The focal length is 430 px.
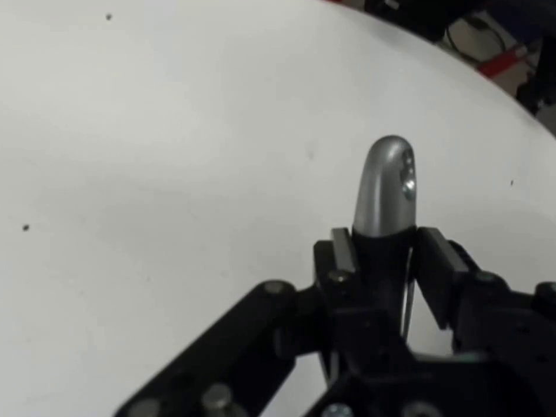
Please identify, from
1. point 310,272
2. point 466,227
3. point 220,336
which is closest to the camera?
point 220,336

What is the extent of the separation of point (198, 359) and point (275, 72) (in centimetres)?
23.9

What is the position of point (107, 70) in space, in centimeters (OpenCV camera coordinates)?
(-9.8, -7.9, 25.5)

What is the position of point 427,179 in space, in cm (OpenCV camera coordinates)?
(11.7, -2.3, 33.2)

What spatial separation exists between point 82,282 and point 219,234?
77mm

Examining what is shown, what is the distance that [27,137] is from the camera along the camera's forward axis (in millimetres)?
233

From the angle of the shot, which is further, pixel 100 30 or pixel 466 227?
pixel 466 227

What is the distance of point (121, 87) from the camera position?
0.26 metres

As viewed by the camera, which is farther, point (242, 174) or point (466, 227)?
point (466, 227)

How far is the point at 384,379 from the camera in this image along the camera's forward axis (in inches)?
3.15

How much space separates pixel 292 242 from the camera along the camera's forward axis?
0.916ft

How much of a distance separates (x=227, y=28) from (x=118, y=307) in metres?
0.19

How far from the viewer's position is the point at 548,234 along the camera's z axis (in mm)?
379

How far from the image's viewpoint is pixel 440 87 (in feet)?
1.16

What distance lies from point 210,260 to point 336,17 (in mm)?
206

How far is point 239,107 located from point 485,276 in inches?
7.76

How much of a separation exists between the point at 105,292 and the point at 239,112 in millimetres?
133

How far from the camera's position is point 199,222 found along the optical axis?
25.9 cm

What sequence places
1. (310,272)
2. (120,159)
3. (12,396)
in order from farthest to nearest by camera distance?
(310,272), (120,159), (12,396)

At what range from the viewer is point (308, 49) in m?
0.31

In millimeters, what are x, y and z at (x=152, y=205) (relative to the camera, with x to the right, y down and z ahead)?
(-71, -2, 250)

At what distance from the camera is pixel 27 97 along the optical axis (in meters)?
0.24
